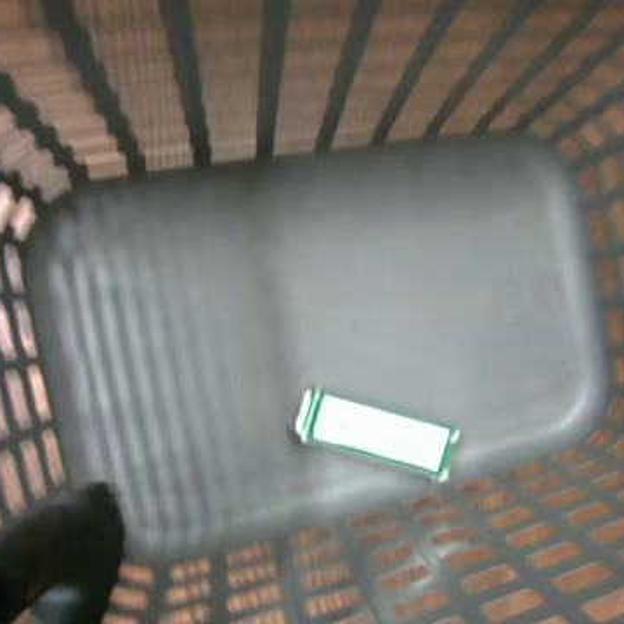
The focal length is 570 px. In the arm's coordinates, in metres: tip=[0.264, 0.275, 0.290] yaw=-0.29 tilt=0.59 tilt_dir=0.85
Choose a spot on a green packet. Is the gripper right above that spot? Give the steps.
Green packet: pixel (347, 425)
Where the gripper would land: (278, 393)
Gap right in the picture ≈ 0.043 m
Gap up in the picture ≈ -0.019 m
Picture right, in the arm's axes = (cos(yaw), sin(yaw)) = (cos(-0.29), sin(-0.29)) = (0.958, -0.286)
Picture up, in the arm's axes = (-sin(yaw), cos(yaw)) = (0.286, 0.958)
Move = gap right × picture right + gap up × picture up = 0.043 × (0.958, -0.286) + (-0.019) × (0.286, 0.958) = (0.036, -0.030) m
New position = tip + move = (0.264, 0.275) + (0.036, -0.030) = (0.300, 0.245) m
Length of the move = √(0.036² + (-0.030)²) = 0.047 m
Lined up (within 0.02 m)? 0.047 ≥ 0.02, so no
